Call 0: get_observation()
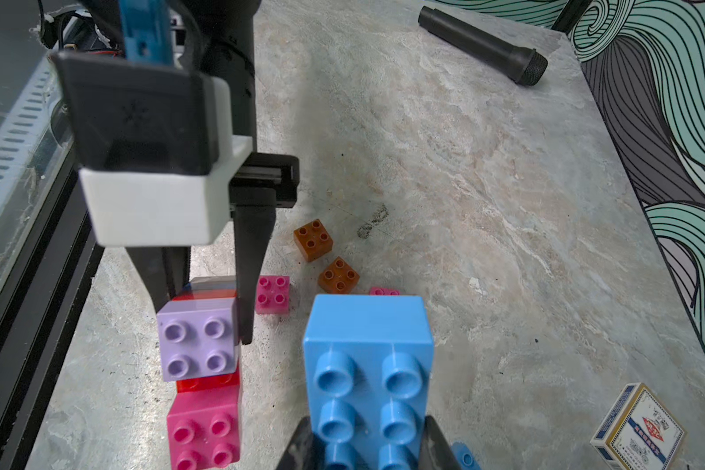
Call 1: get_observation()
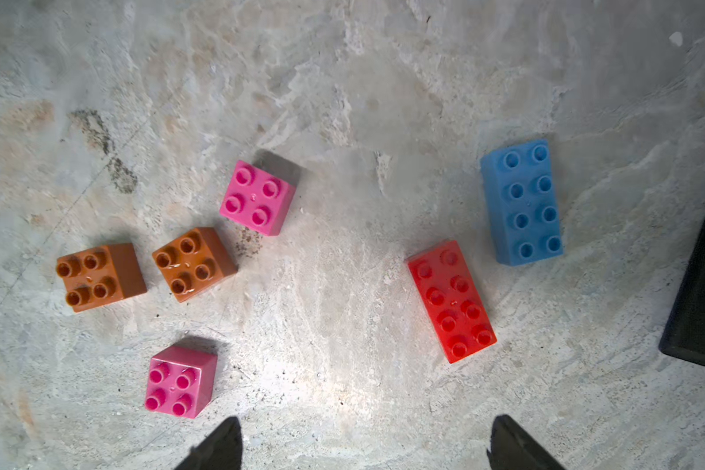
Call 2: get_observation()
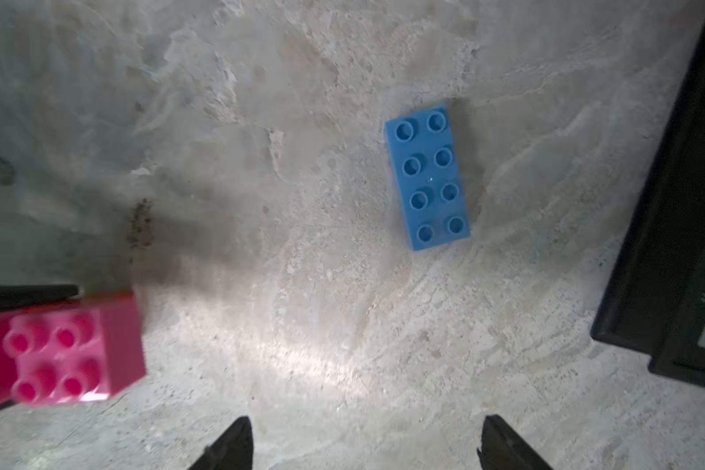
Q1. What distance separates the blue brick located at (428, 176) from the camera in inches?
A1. 5.9 inches

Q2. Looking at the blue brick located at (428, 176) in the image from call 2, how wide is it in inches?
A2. 1.2 inches

